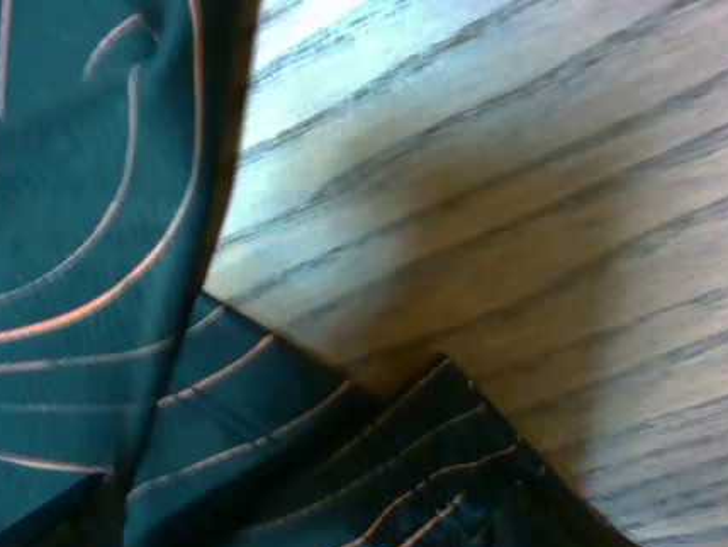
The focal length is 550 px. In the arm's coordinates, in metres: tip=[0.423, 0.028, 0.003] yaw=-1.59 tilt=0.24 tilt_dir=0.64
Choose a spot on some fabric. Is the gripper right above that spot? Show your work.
Fabric: at (5, 359)
Going straight down, the gripper lands at: (310, 495)
Offset right in the image ≈ -0.055 m
Offset up in the image ≈ 0.023 m
Image right, in the arm's axes = (cos(yaw), sin(yaw)) = (cos(-1.59), sin(-1.59)) = (-0.019, -1.000)
Image up, in the arm's axes = (-sin(yaw), cos(yaw)) = (1.000, -0.019)
Move = offset right × image right + offset up × image up = -0.055 × (-0.019, -1.000) + 0.023 × (1.000, -0.019) = (0.024, 0.055) m
Goal = tip + move = (0.423, 0.028) + (0.024, 0.055) = (0.447, 0.083) m
Distance to move = √(0.024² + 0.055²) = 0.060 m
Lined up (within 0.02 m)? 0.060 ≥ 0.02, so no
